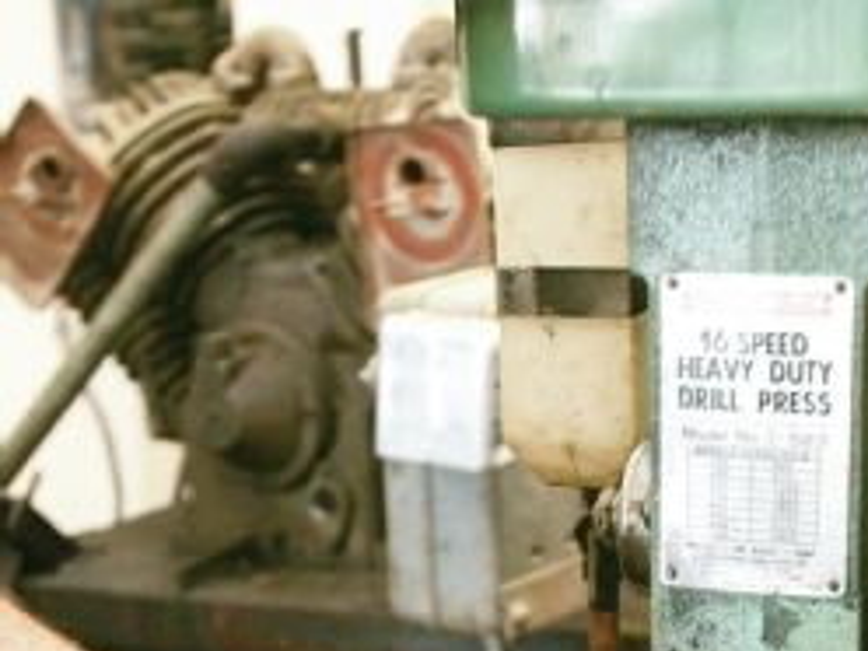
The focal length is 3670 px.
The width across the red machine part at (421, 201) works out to 0.1 meters.
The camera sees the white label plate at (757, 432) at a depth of 1.6 meters.
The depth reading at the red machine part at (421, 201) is 2.6 meters.
